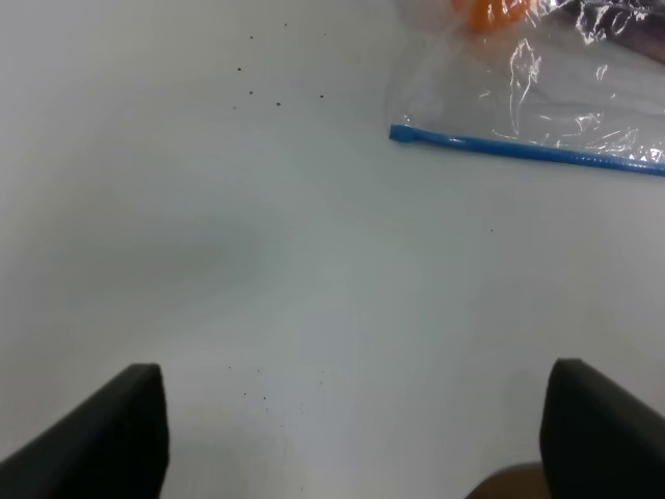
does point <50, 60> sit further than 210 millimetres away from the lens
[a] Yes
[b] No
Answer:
[a] Yes
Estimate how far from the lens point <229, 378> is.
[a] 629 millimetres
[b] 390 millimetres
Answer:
[b] 390 millimetres
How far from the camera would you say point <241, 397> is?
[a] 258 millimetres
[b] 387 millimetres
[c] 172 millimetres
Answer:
[b] 387 millimetres
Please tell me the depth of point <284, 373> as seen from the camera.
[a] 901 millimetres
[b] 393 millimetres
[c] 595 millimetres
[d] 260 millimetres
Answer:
[b] 393 millimetres
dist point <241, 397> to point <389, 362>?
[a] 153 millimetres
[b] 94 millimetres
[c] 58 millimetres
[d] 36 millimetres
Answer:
[b] 94 millimetres
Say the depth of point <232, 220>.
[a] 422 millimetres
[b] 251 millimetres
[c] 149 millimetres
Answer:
[a] 422 millimetres
